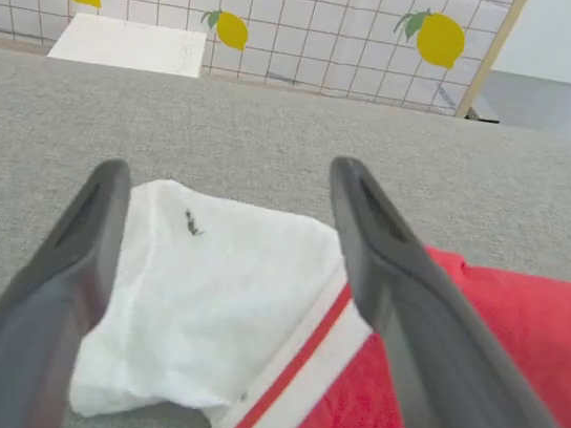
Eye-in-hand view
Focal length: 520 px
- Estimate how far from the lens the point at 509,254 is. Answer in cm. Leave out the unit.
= 28.2
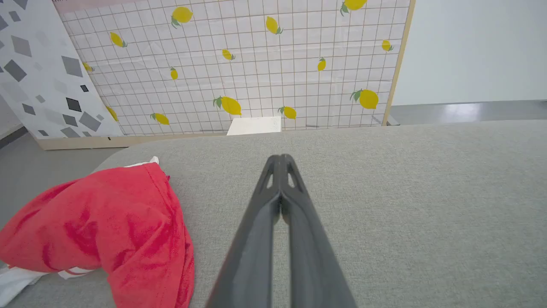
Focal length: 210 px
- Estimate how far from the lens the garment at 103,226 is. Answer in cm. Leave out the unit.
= 19.9
